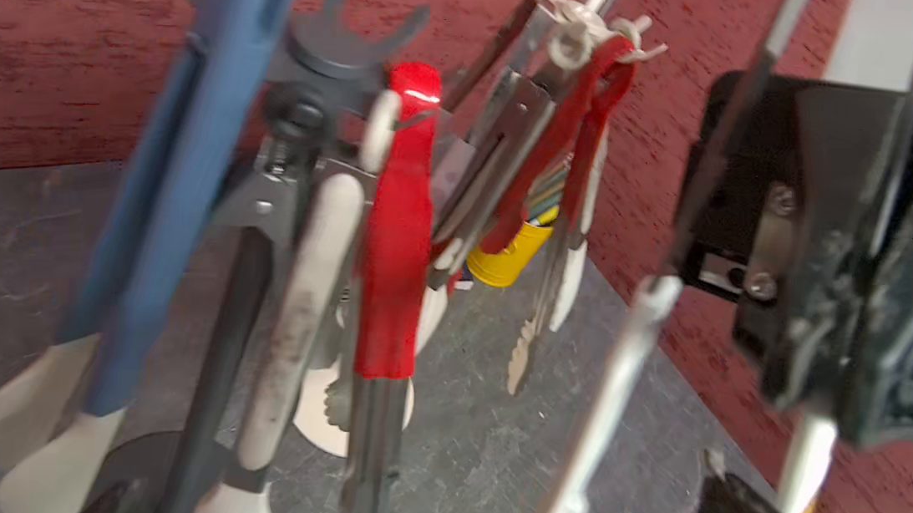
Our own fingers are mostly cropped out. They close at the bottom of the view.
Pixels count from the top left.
Advance the TCP 20 centimeters along its approach direction: would it remain short of the blue tong handle? Reply YES or NO. NO
How far does the blue tong handle sit to either side of the jaws? Use a full sentence. With respect to the gripper tips, the lateral displacement of the blue tong handle is 6.8 centimeters to the left.
